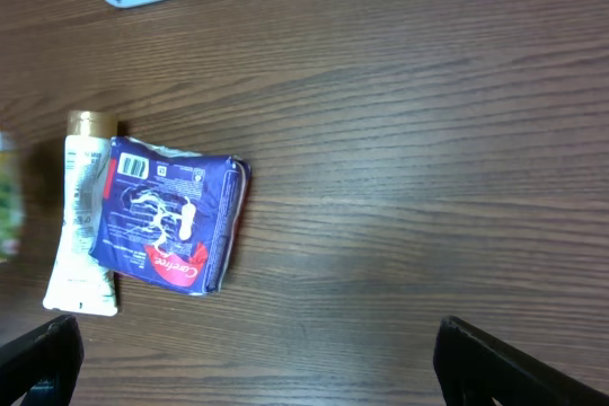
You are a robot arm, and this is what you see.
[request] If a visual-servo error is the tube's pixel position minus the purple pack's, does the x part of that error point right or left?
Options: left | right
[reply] left
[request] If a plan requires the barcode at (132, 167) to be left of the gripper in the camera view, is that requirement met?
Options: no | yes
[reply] yes
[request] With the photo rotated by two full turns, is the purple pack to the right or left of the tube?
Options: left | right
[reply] right
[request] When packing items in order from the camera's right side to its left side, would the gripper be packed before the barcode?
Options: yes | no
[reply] yes
